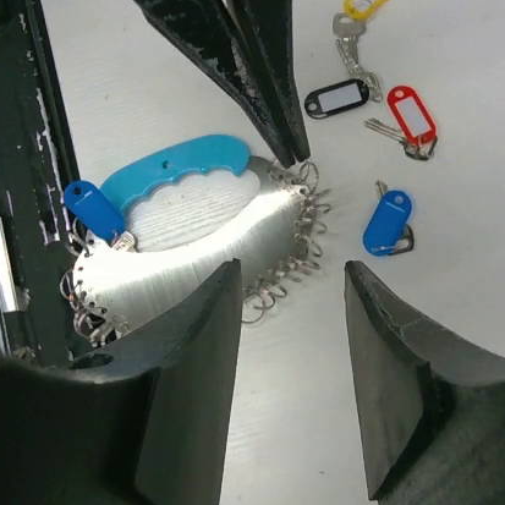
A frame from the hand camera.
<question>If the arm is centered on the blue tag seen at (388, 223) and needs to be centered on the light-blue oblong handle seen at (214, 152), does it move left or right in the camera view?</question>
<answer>left</answer>
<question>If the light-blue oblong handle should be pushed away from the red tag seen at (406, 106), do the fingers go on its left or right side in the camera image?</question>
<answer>right</answer>
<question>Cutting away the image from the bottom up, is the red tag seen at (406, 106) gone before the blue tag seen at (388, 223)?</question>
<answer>no</answer>
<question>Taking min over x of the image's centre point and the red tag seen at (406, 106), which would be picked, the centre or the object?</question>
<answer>the centre</answer>
